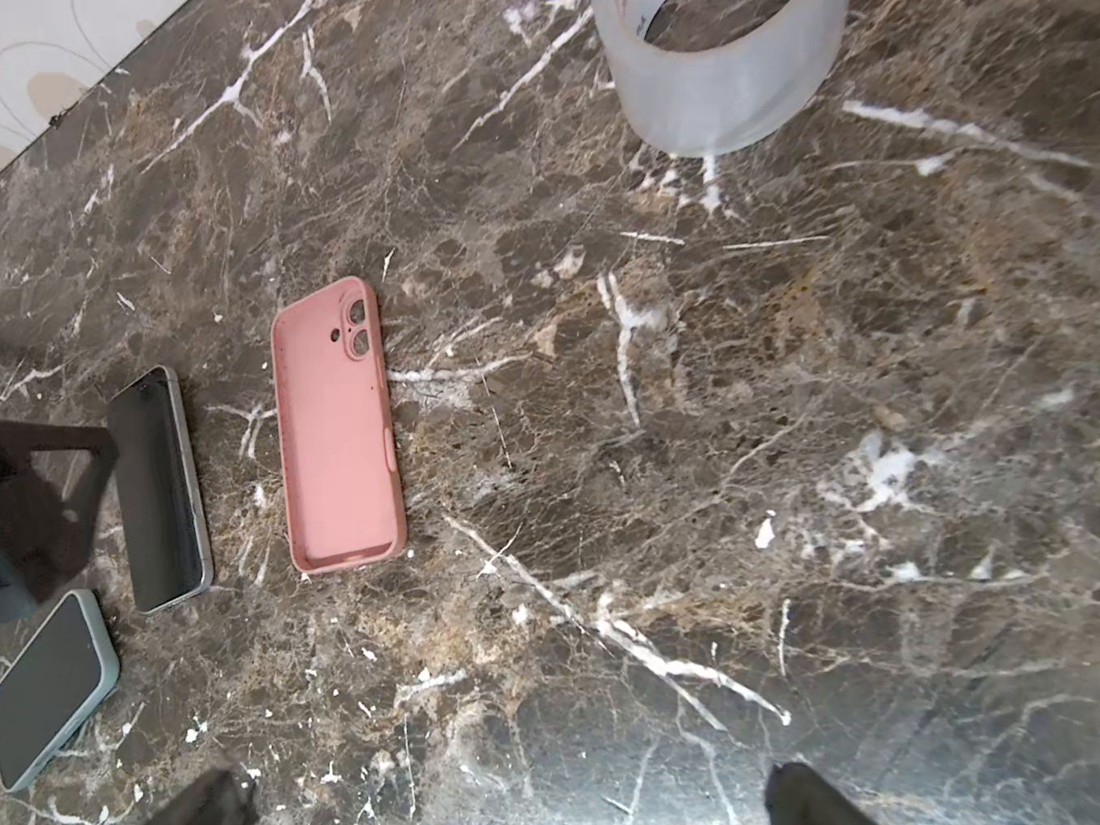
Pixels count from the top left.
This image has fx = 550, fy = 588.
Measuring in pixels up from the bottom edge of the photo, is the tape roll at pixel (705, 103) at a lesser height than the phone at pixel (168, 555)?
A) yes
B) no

B) no

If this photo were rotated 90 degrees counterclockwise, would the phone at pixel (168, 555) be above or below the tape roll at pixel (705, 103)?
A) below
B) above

A) below

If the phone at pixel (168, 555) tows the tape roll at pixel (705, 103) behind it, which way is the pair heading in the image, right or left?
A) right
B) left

B) left

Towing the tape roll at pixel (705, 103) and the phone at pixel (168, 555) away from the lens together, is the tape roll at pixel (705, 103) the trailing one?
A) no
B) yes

B) yes

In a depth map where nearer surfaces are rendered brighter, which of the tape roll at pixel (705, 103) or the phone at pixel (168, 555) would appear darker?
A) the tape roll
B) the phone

B) the phone

